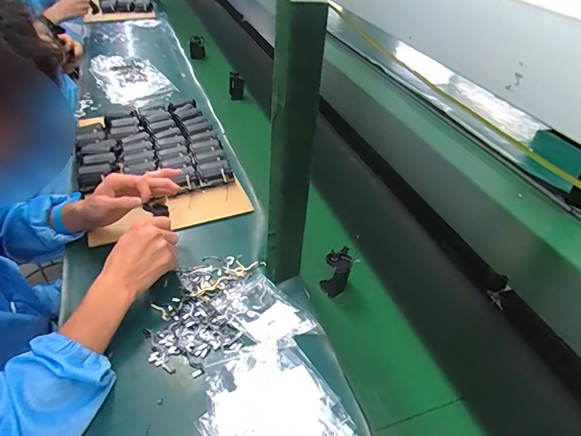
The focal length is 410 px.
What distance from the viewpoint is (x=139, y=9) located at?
1.60m

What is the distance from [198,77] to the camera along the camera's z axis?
1.15 metres

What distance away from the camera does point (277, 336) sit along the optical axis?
22.55 inches

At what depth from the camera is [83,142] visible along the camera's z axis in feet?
2.89

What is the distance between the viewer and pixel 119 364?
1.775 feet

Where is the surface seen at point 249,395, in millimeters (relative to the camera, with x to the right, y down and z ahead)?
(-51, 219, 504)

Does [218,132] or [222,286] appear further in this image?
[218,132]

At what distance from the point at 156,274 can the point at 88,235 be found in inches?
7.74

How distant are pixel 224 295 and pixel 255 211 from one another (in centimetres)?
20.7

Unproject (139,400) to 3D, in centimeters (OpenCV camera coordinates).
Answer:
(-18.8, 22.7, 50.7)

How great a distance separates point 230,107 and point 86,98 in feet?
1.30

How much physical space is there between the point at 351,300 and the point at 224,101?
2.481ft

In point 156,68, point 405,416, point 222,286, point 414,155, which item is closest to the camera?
point 405,416

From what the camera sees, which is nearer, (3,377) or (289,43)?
(289,43)

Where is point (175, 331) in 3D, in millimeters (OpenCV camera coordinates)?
(-162, 160, 573)

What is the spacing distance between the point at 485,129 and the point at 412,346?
0.81m

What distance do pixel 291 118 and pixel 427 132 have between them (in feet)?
2.32

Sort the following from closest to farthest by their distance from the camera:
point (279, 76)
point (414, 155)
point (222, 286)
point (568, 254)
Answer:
point (279, 76) < point (222, 286) < point (568, 254) < point (414, 155)

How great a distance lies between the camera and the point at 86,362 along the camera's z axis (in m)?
0.48

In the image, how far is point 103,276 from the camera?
0.55 m

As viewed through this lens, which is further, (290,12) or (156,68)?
(156,68)

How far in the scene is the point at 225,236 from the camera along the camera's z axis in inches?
29.34

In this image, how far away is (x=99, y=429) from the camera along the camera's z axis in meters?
0.48
